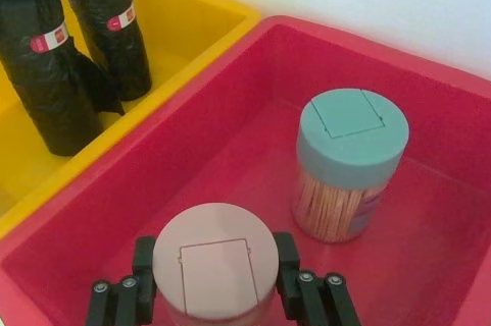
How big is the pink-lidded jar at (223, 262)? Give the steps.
Physical size ≈ 4.7 cm
Opposite edges: (152, 262), (278, 262)
Size in the image = 278 − 152 = 126 px
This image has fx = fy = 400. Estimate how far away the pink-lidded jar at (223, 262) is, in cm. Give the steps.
Depth = focal length × physical size / size in the image = 400 × 4.7 / 126 = 14.9 cm
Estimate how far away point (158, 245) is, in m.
0.155
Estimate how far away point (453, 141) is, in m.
0.231
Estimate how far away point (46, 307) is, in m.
0.184
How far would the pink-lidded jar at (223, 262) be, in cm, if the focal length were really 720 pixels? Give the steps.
Depth = focal length × physical size / size in the image = 720 × 4.7 / 126 = 26.9 cm
